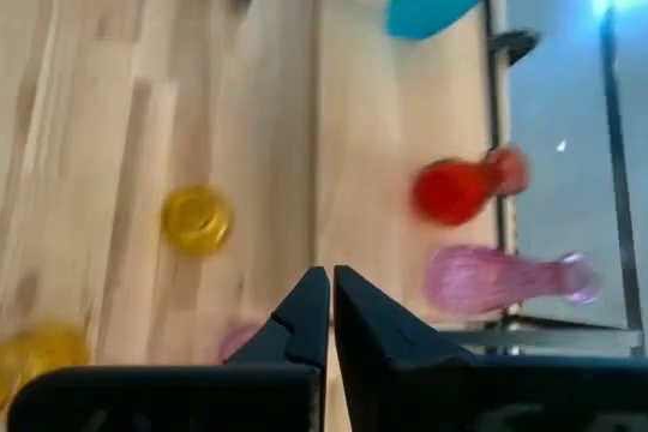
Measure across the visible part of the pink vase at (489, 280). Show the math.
Physical span: about 14.2 cm
Edges: (425, 280), (598, 280)
Apparent span = 598 - 425 = 173 px
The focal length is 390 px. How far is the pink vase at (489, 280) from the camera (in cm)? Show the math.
Depth = focal length * physical span / apparent span = 390 * 14.2 / 173 = 32.0 cm
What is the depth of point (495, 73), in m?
0.480
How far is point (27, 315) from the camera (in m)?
0.349
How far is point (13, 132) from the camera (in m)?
0.371
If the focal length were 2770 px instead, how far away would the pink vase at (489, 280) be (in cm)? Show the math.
Depth = focal length * physical span / apparent span = 2770 * 14.2 / 173 = 227.4 cm
